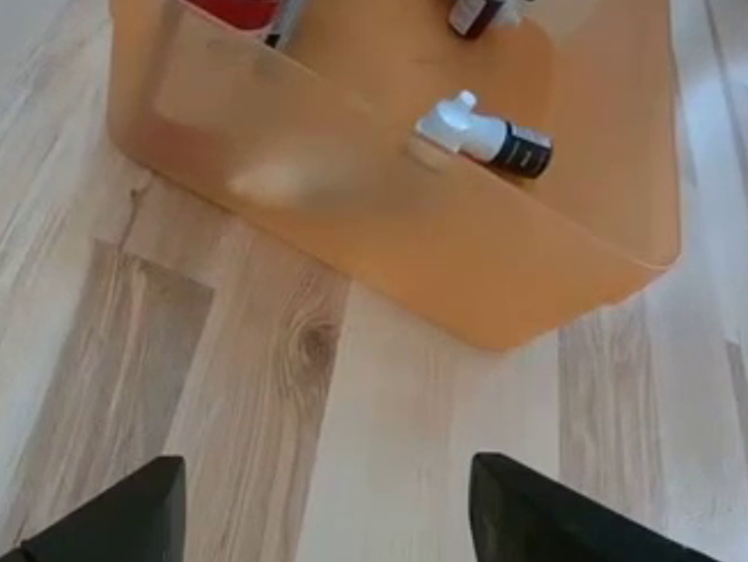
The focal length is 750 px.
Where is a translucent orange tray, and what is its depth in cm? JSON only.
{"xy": [269, 127], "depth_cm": 21.5}
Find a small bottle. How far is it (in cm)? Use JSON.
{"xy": [503, 145], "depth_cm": 30.7}
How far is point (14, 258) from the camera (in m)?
0.21
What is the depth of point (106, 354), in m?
0.21
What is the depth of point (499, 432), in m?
0.25
